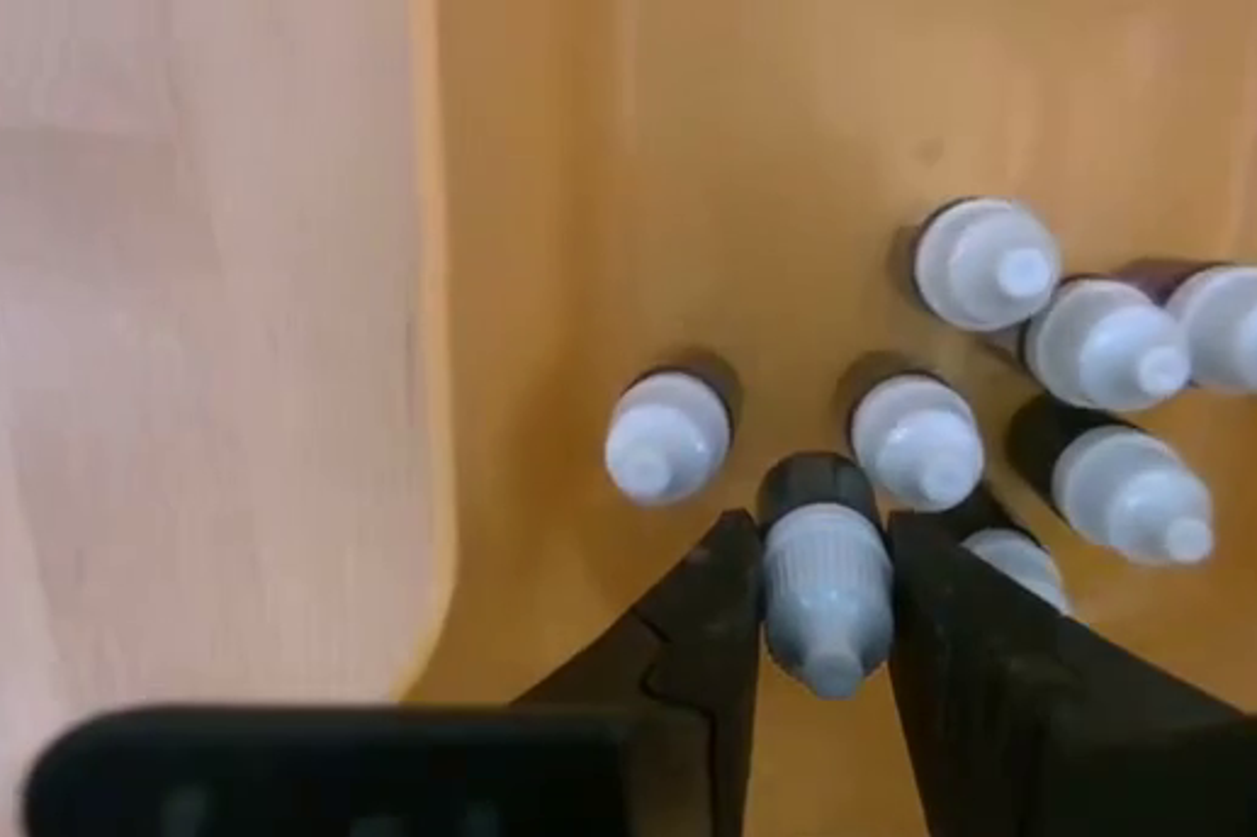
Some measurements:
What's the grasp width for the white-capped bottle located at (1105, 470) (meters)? approximately 0.017 meters
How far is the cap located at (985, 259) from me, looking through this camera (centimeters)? approximately 9.9 centimeters
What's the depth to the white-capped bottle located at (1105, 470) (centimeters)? approximately 11.2 centimeters
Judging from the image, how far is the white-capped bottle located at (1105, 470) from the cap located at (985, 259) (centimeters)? approximately 3.7 centimeters
